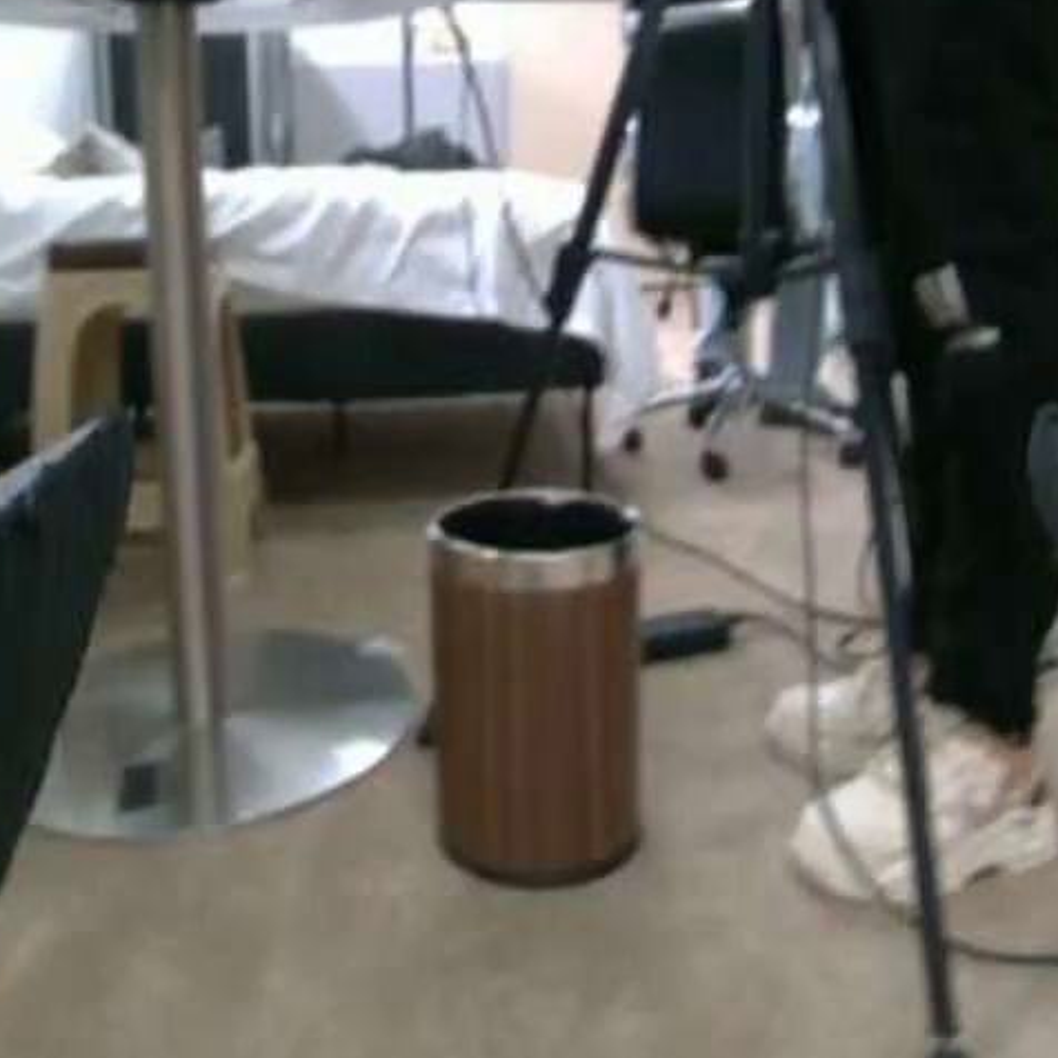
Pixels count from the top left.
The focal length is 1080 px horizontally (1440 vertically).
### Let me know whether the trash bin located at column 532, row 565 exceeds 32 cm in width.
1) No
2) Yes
1)

